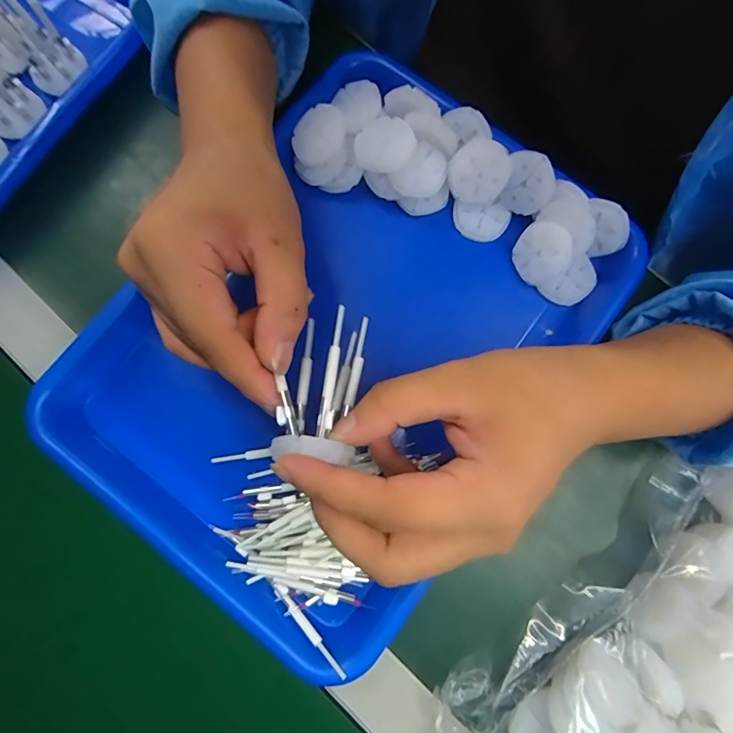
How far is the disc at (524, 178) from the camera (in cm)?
27.9
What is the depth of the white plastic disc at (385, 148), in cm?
28.1
